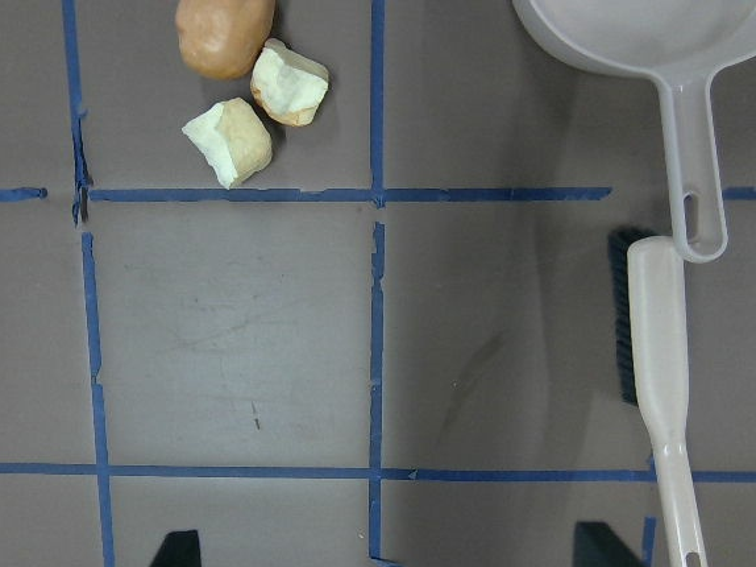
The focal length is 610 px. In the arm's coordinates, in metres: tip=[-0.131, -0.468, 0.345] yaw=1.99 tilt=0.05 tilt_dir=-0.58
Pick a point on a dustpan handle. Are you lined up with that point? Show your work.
Dustpan handle: at (698, 224)
Where the gripper would land: (372, 329)
Error right in the image ~ 0.220 m
Error up in the image ~ 0.079 m
Image right, in the arm's axes = (cos(yaw), sin(yaw)) = (cos(1.99), sin(1.99)) = (-0.407, 0.913)
Image up, in the arm's axes = (-sin(yaw), cos(yaw)) = (-0.913, -0.407)
Move = error right * image right + error up * image up = 0.220 * (-0.407, 0.913) + 0.079 * (-0.913, -0.407) = (-0.162, 0.169) m
Target = tip + move = (-0.131, -0.468) + (-0.162, 0.169) = (-0.293, -0.299) m
Distance to move = sqrt((-0.162)**2 + 0.169**2) = 0.234 m
Lined up (within 0.02 m)? 0.234 >= 0.02, so no
